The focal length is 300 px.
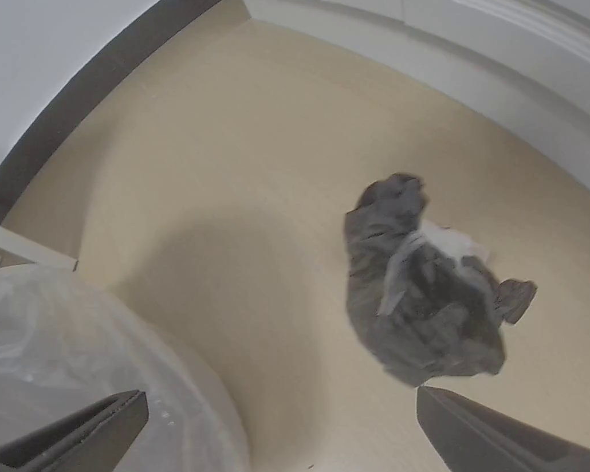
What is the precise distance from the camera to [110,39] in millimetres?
535

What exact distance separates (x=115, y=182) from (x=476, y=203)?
0.52 m

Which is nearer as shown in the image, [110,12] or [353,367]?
[353,367]

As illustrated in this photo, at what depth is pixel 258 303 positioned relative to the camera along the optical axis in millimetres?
294

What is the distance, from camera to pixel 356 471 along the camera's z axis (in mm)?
207

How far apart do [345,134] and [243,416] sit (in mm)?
328

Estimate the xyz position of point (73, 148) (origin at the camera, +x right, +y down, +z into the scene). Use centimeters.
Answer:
(-51.3, -21.0, 56.9)

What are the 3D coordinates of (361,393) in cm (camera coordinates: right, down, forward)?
(5.8, 13.5, 23.4)

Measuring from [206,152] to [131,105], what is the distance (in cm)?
30.2

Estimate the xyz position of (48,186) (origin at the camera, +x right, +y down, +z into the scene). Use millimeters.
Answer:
(-561, -119, 544)

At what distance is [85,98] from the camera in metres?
0.58

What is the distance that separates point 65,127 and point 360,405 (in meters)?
0.83

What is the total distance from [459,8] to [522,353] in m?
0.30

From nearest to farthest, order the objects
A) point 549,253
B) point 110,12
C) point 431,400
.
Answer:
point 431,400
point 549,253
point 110,12

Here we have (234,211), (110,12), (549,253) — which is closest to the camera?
(549,253)

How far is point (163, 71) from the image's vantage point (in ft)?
1.83

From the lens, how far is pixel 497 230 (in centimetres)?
25.2

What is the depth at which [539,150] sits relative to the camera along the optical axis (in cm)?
26.3

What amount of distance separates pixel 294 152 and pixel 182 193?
0.16 m

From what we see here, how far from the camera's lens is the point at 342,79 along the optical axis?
1.261 ft

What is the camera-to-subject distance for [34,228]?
50.2 cm

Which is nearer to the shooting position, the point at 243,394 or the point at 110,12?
the point at 243,394
